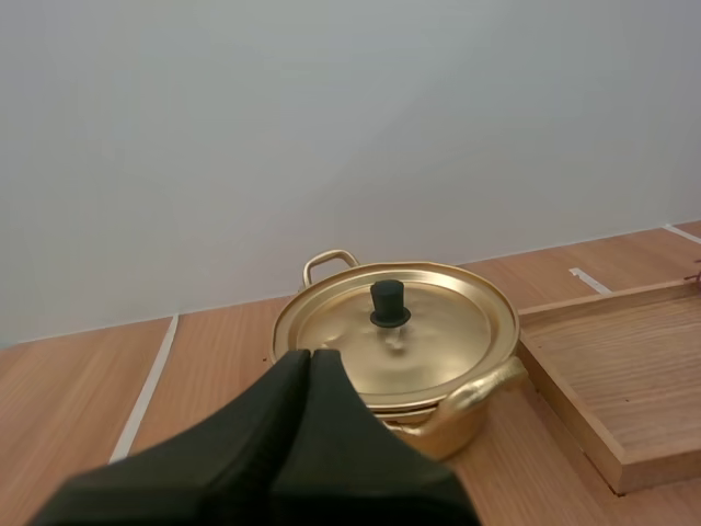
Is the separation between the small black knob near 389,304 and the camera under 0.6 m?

yes

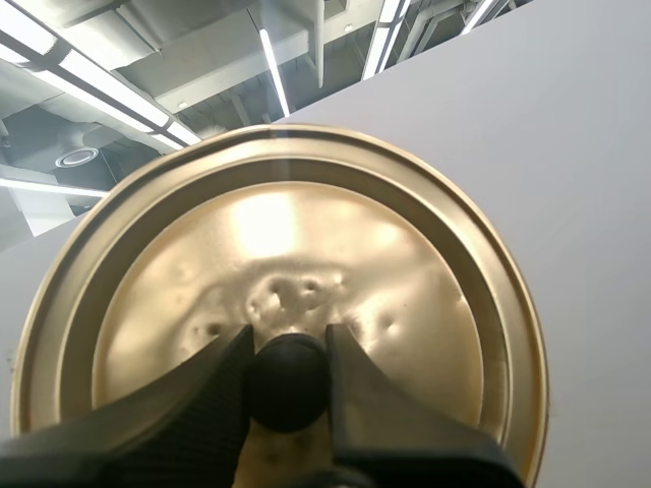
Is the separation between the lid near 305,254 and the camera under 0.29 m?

yes

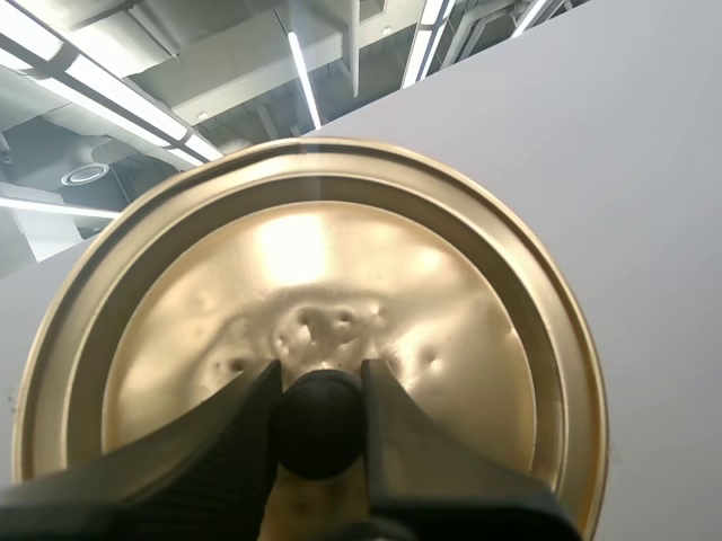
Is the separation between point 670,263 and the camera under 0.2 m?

no

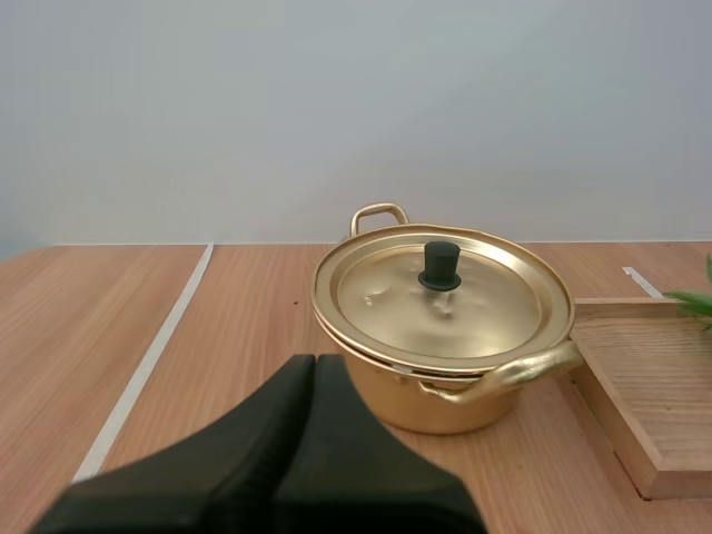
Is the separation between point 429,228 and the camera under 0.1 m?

no

